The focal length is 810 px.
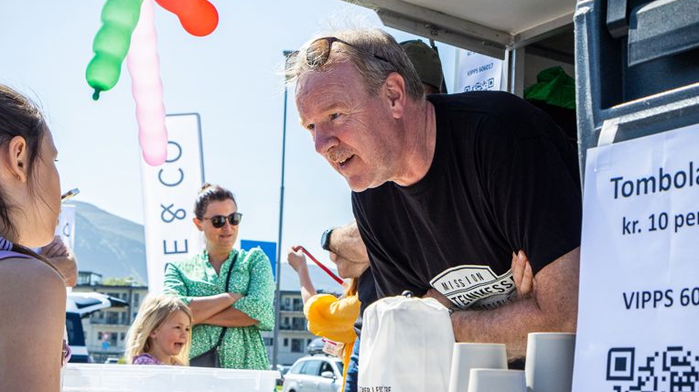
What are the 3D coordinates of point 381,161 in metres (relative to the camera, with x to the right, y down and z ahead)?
(0.07, -0.08, 1.86)

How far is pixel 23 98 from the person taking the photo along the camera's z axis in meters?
1.35

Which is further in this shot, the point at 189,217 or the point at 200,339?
the point at 189,217

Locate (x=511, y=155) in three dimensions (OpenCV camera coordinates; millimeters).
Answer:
(337, -83, 1695)

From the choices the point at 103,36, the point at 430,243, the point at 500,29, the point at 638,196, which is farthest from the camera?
the point at 500,29

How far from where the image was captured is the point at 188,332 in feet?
11.7

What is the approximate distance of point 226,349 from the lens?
367cm

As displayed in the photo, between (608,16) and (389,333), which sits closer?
(608,16)

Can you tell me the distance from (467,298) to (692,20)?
1.12m

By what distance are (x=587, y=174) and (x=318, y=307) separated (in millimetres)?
2437

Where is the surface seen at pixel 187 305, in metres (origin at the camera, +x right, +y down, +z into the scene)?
(-0.74, 0.50, 3.64)

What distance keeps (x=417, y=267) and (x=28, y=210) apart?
0.99 metres

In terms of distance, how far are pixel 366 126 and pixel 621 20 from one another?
37.6 inches

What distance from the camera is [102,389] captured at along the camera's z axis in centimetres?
150

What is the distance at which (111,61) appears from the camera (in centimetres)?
256

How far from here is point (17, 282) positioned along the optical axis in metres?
1.14

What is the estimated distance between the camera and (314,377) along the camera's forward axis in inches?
851

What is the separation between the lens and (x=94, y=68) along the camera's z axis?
99.4 inches

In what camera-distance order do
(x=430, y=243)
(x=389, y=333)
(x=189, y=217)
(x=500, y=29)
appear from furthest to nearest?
(x=189, y=217) > (x=500, y=29) > (x=430, y=243) > (x=389, y=333)

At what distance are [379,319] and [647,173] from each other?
0.47 m

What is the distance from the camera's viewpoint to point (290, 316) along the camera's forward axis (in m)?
61.8

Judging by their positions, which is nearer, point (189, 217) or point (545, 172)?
point (545, 172)

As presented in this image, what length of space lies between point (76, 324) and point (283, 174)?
21.1ft
